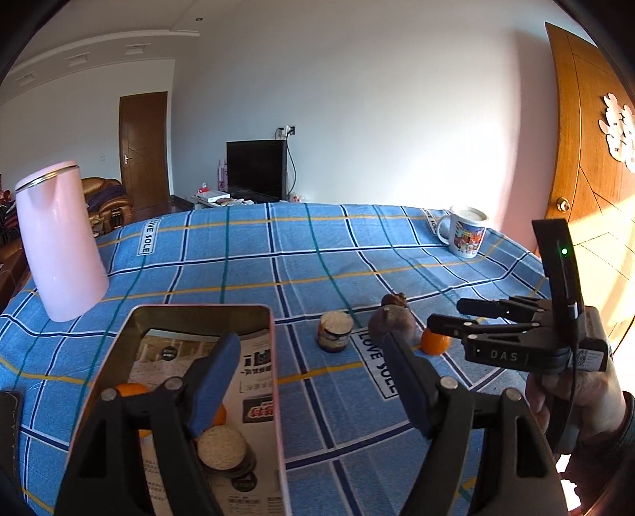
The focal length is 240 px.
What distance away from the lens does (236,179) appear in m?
1.928

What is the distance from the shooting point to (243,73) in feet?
5.405

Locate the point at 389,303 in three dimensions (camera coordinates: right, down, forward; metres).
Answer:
(0.089, 0.035, 0.263)

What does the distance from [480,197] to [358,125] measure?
79.6cm

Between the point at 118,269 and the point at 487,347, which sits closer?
the point at 487,347

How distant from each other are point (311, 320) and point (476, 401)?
21.8 centimetres

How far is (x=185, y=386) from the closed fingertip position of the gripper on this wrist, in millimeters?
75

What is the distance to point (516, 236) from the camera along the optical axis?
33.84 inches

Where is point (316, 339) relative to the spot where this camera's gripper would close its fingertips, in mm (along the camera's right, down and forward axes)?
(7, 36, 116)

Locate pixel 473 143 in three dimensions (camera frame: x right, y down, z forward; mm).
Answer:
(783, -618, 854)

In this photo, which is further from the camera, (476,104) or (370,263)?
(476,104)

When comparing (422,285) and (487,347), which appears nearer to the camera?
(487,347)

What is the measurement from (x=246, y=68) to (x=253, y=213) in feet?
7.119

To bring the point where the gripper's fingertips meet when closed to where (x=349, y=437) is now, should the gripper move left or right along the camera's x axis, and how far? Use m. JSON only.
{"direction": "right", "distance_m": 0.029}

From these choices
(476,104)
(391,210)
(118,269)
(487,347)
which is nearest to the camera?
(487,347)

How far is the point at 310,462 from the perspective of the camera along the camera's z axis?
13.4 centimetres

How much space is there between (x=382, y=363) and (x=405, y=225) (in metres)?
0.365

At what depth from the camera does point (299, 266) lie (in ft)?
1.248

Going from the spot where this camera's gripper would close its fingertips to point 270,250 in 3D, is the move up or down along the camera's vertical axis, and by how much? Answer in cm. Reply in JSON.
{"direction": "up", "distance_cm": 7.0}

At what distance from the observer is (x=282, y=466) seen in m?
0.099

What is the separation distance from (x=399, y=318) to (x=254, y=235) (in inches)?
11.38

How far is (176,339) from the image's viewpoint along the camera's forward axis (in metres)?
0.221

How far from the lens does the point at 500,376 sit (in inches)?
7.46

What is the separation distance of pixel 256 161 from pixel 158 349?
1.746m

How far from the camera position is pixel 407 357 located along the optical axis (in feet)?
0.287

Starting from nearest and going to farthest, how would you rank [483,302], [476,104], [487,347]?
[487,347]
[483,302]
[476,104]

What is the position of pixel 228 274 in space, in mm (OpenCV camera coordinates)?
(-122, 4, 348)
